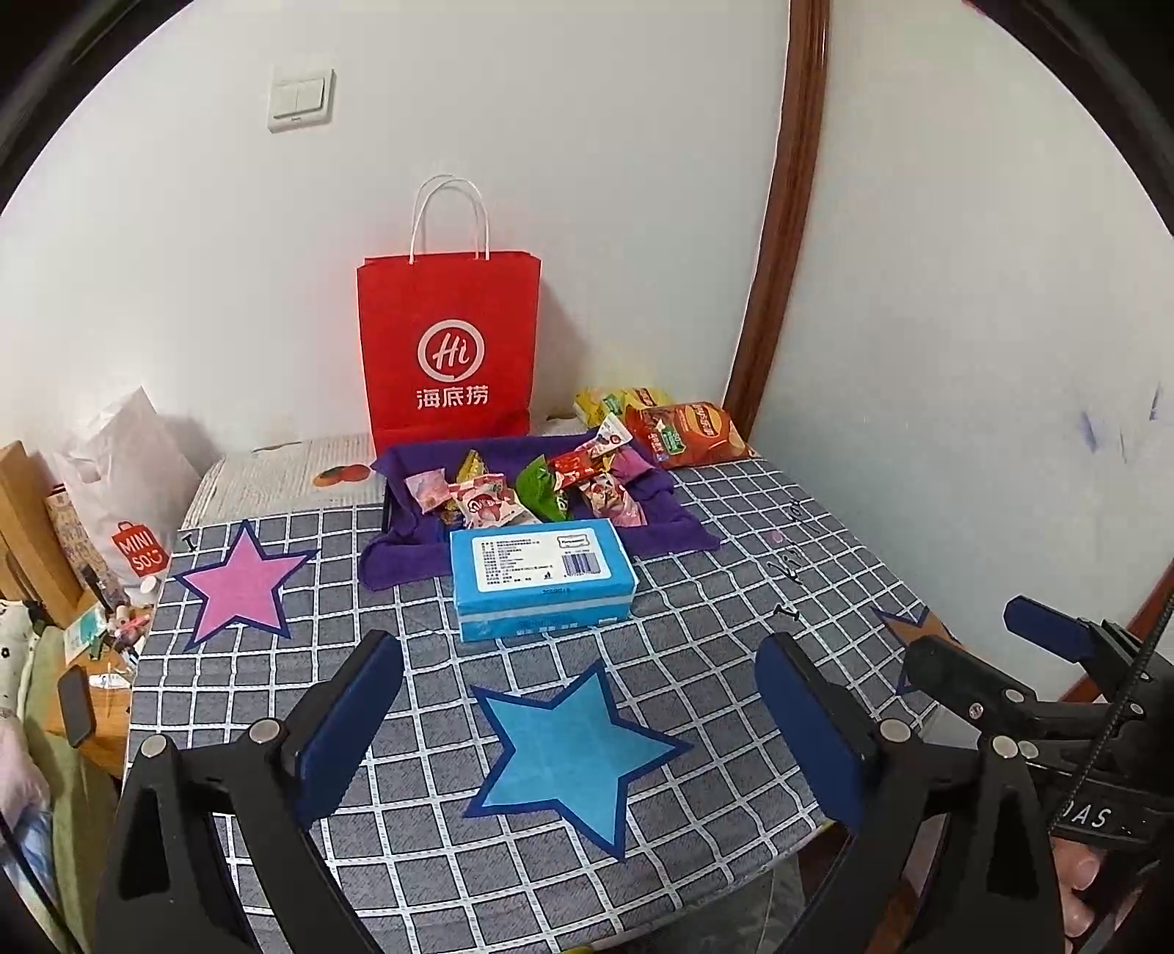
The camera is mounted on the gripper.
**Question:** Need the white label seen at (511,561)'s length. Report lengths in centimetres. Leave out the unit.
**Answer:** 11.2

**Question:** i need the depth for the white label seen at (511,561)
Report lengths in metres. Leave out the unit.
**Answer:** 0.380

